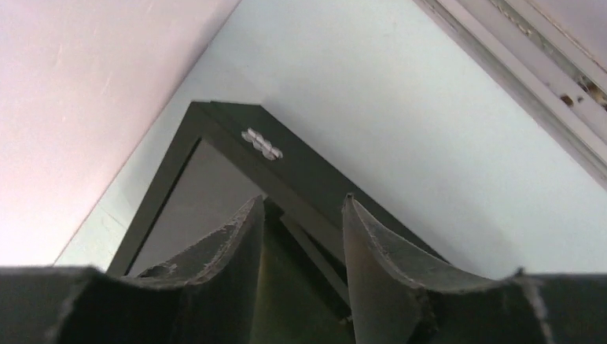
From this vantage point, how far off is the spot at column 397, row 85? (Unit: mm) Number only.
283
Quick one: depth of the spot at column 63, row 60? (Unit: mm) Number only.
259
What depth would a depth sensor at the camera report for the spot at column 227, row 318? (Unit: mm) Number only.
75
Please report the distance between the lens and the spot at column 422, row 171. (Unit: mm) Number only.
285
Determine the distance from the spot at column 227, row 318 to the spot at column 63, row 60. (Unit: mm) Number only.
276
